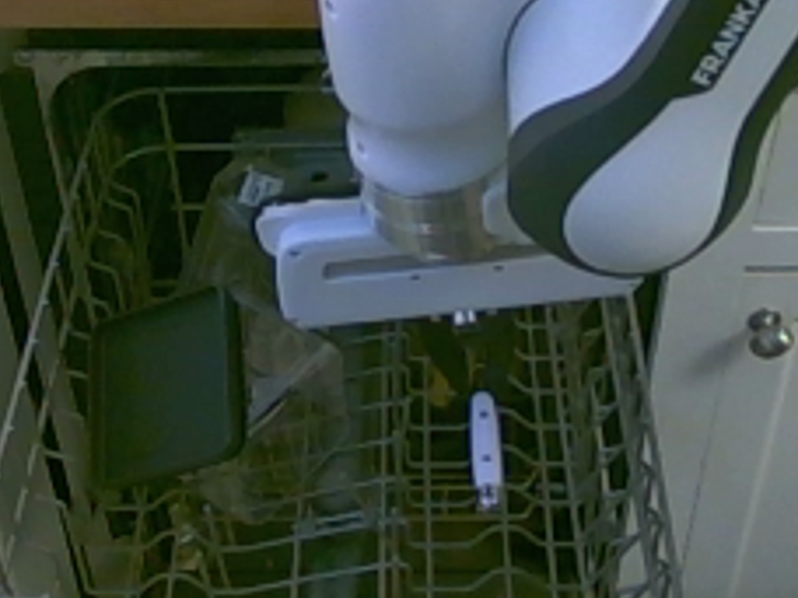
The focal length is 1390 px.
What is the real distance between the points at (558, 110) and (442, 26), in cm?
7.1
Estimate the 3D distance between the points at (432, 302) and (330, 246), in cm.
7.0
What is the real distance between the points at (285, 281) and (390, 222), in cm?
8.9
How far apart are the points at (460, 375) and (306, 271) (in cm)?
13.1
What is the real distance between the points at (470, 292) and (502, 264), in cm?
2.7
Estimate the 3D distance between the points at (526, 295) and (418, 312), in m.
0.061
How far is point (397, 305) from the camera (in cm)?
76.3
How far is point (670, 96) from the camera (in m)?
0.533
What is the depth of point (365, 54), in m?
0.617
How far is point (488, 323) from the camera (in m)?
0.784
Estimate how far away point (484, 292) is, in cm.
75.5
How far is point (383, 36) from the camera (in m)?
0.607
